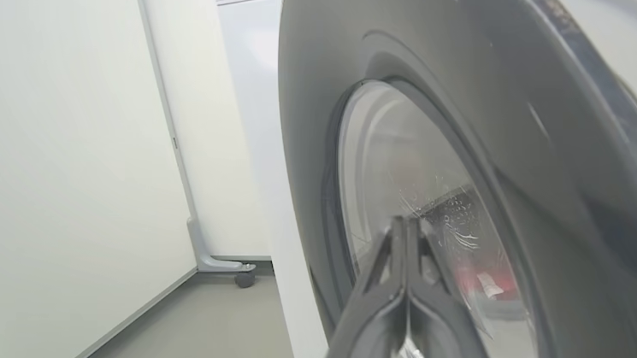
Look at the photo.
Question: How far apart are the surface at (188, 355) and the surface at (25, 74) in real space, point to point?
Answer: That's roughly 66 cm.

Question: What is the true 3D distance from the surface at (215, 323) to the surface at (133, 285)?
Answer: Close to 22 cm.

Question: Which of the surface at (267, 45) and the surface at (25, 74) is at the front, depth-wise?
Answer: The surface at (267, 45) is nearer the lens.

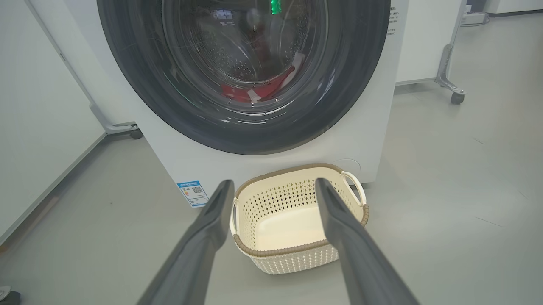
Question: How far apart are the surface at (79, 81) and the surface at (62, 267) in real space, point to point?
Answer: That's roughly 81 cm.

Question: What is the true 3D distance from the surface at (492, 285) to the surface at (328, 48)?
Answer: Close to 56 cm.

Question: Which of the surface at (221, 259) and the surface at (79, 81) is at the front, depth-wise?
Answer: The surface at (221, 259) is nearer the lens.

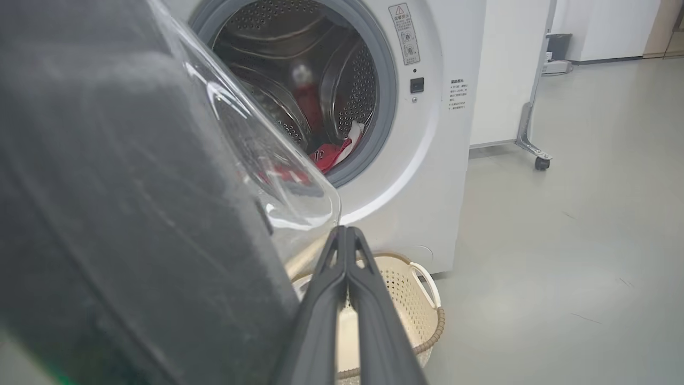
Question: How far apart are the surface at (443, 181) and the surface at (460, 159) in real space, point to point?
Answer: That's roughly 5 cm.

Question: What is the true 3D distance from the surface at (214, 20) to the surface at (461, 117)?
Answer: Close to 39 cm.

Question: Which of the surface at (484, 279) and the surface at (443, 181) is at the front, depth-wise?
Answer: The surface at (443, 181) is nearer the lens.

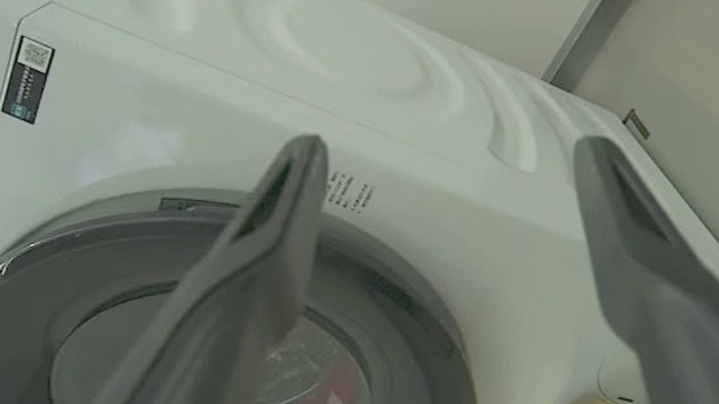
Question: How far apart are the surface at (400, 156) and the surface at (213, 76) in real space, point to point?
Answer: That's roughly 16 cm.

Question: What is the true 3D distance from the surface at (664, 9) to the surface at (688, 70)?
Answer: Close to 16 cm.

Question: Which of the surface at (400, 156) and the surface at (664, 9) is at the front, depth-wise?
Answer: The surface at (400, 156) is nearer the lens.

